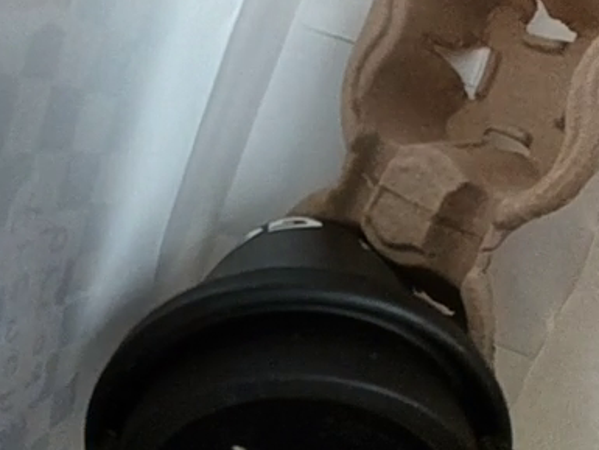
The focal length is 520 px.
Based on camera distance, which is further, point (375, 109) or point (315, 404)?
point (375, 109)

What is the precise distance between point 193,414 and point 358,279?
0.036 meters

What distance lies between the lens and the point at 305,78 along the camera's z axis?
0.686 ft

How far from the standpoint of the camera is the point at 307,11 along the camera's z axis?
0.203 meters

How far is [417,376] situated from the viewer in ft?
0.268

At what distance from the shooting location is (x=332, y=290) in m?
0.087

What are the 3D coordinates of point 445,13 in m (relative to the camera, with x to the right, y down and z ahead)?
(0.051, -0.072, 0.165)

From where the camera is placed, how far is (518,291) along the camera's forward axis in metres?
0.208

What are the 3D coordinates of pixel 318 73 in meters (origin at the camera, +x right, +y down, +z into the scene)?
(0.008, -0.062, 0.208)

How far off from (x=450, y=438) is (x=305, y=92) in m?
0.161

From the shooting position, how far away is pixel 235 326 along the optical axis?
8.8cm

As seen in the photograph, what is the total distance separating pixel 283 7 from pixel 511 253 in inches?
5.45

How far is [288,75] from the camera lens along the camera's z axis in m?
0.210

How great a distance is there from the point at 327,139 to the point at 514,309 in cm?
10.7

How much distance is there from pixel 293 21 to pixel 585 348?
19.0 cm

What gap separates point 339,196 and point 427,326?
0.285 feet

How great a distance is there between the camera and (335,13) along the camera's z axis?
0.661ft

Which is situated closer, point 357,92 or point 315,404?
point 315,404

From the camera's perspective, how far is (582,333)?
205 mm

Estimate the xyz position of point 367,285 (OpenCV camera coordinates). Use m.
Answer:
(0.012, 0.010, 0.089)
